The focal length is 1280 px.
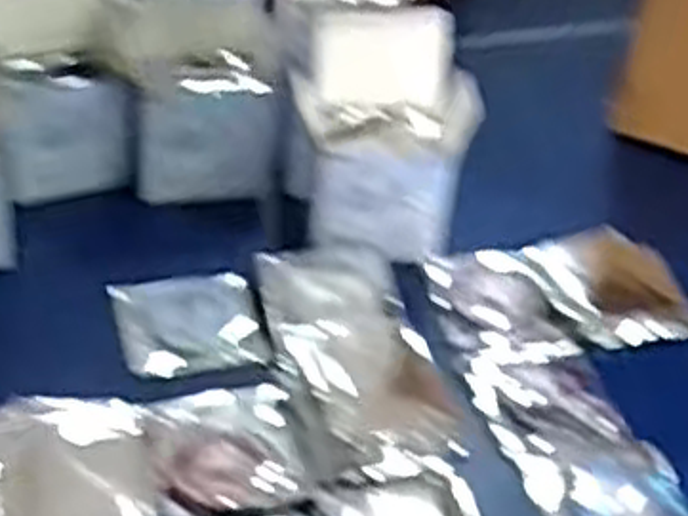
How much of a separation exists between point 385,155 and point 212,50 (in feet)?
0.523

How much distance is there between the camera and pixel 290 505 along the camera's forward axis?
2.559 feet

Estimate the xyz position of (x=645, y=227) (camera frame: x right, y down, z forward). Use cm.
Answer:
(26.6, -2.6, 115.7)

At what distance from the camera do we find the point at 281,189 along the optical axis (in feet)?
3.324

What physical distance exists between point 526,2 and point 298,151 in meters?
0.549

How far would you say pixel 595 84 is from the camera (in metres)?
1.191

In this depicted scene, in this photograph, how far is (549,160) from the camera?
1.190 m

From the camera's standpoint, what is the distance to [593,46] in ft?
3.949

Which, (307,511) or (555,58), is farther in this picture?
(555,58)

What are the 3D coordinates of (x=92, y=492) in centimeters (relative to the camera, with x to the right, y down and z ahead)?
(-15.3, 14.2, 76.2)

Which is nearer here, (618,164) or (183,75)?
(183,75)

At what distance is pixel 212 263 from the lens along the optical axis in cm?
94.7

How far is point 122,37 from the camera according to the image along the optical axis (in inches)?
39.03

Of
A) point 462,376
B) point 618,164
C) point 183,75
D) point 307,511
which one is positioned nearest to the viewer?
point 307,511

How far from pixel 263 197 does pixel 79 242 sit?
0.150m

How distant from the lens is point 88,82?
3.216 ft

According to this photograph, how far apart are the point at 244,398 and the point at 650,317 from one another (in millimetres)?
311

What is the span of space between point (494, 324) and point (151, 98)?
303 mm

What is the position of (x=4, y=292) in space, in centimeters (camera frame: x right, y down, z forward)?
(-25.4, 2.5, 94.4)

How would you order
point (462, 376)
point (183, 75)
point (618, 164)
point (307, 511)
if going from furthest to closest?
point (618, 164)
point (183, 75)
point (462, 376)
point (307, 511)

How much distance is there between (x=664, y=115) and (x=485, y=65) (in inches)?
7.43

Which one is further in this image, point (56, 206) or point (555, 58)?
point (555, 58)

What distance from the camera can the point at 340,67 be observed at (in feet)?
3.124
